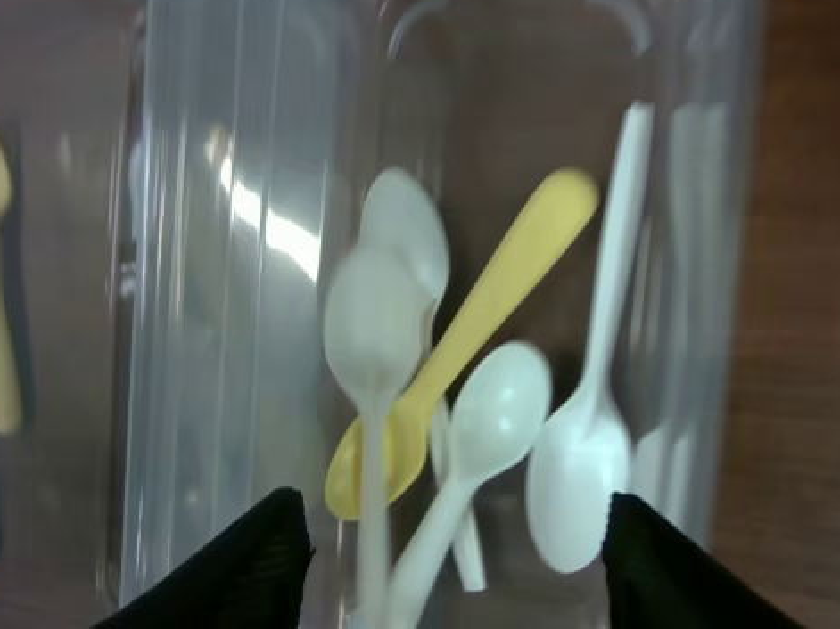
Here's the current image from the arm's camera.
If the end effector travels 3.2in straight along where it's pointed, does it stop short of the white spoon at pixel column 505, row 394?
Yes.
in my own camera frame should I move up or down so I'm pointing straight at the yellow spoon at pixel column 560, row 207
Up.
How far ahead of the fingertips, in the direction they point, is the white handle at pixel column 632, row 155, in inches?
5.6in.
